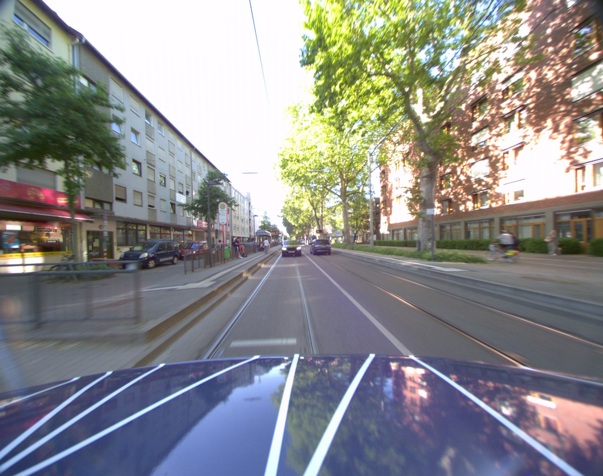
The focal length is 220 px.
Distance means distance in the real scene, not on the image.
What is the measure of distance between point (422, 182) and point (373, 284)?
886cm

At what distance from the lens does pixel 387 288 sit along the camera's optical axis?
7.59m

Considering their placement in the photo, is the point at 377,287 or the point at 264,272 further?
the point at 264,272

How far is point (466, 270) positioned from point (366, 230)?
66.2m

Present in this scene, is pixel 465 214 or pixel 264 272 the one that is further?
pixel 465 214

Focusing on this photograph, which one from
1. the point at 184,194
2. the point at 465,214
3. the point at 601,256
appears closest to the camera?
the point at 601,256

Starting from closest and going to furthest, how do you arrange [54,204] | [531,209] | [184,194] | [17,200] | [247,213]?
[17,200] < [54,204] < [531,209] < [184,194] < [247,213]

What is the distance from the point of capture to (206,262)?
11.6 metres

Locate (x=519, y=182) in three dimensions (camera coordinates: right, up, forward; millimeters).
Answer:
(18118, 4562, 19126)

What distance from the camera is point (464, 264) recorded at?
37.4 ft

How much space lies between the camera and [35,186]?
11.9 m

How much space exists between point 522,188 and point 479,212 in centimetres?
453

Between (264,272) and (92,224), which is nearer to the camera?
(264,272)

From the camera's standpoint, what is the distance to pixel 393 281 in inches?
353

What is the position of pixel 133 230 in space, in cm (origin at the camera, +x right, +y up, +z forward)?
(-1467, 61, 1919)

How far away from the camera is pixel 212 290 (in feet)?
20.8

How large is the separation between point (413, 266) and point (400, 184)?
32.7 meters

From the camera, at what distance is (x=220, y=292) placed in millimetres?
6307

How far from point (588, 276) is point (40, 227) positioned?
25.3 metres

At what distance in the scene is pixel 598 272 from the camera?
9215mm

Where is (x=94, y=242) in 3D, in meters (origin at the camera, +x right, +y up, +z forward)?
(-14.54, -0.35, 15.41)

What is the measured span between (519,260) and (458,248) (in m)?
12.4

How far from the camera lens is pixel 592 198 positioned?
1472cm
